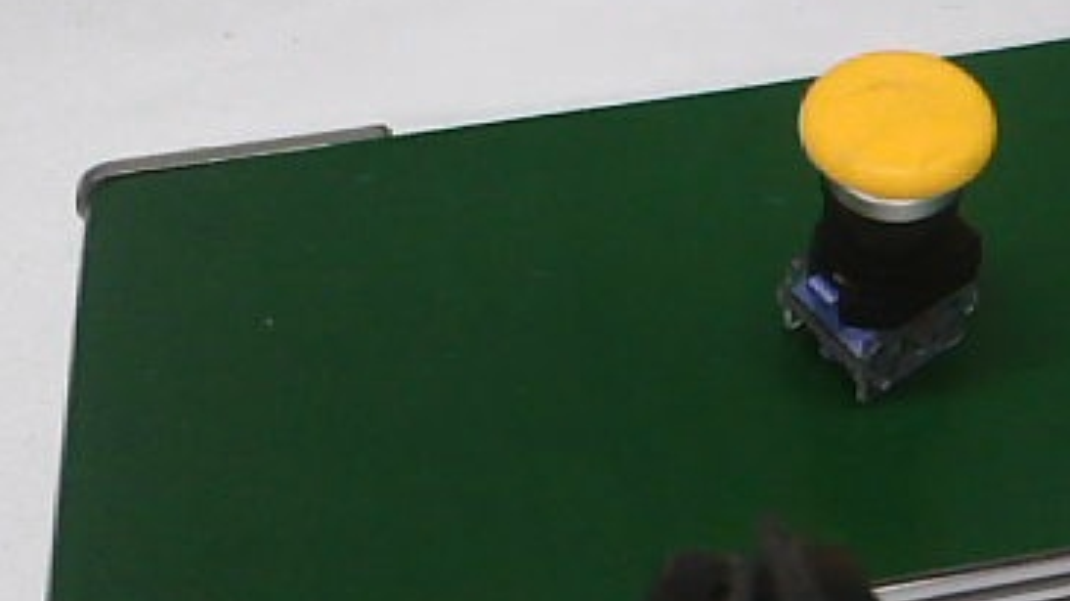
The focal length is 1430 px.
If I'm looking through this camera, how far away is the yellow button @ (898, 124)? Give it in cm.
27.0 cm
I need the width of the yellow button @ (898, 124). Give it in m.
0.037 m
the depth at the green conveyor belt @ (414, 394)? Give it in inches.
13.0 in
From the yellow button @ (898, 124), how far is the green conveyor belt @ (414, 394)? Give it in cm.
13.2 cm
